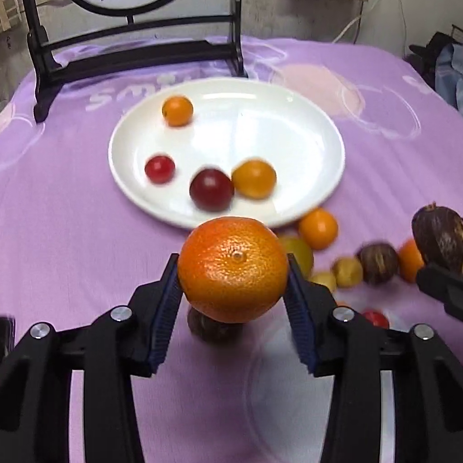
A bar sliding in from the right side of the image would reach which one last, the orange at pixel column 231, row 263 or the dark tomato at pixel column 161, row 167? the dark tomato
Imagine showing someone this image flipped left-to-right; which object would they see farther left, the dark tomato at pixel column 161, row 167 or the orange at pixel column 231, row 263? the orange
Which way should the purple cloth at pixel column 37, row 235 be pushed to move it toward the nearest side edge of the photo, right or left? left
